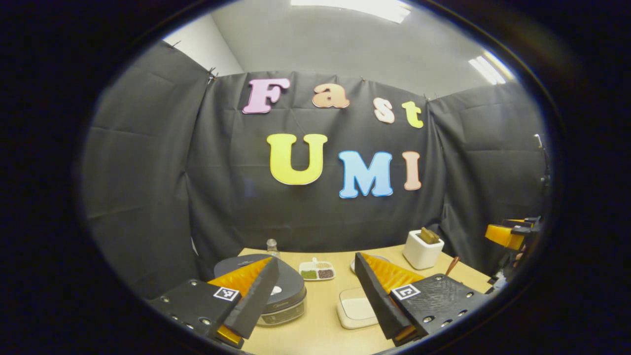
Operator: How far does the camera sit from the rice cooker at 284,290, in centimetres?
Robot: 31.2
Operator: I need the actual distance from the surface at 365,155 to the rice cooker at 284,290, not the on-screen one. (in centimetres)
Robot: 89.5
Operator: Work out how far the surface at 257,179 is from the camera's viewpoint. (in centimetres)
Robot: 84.1
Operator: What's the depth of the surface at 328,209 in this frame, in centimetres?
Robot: 91.5
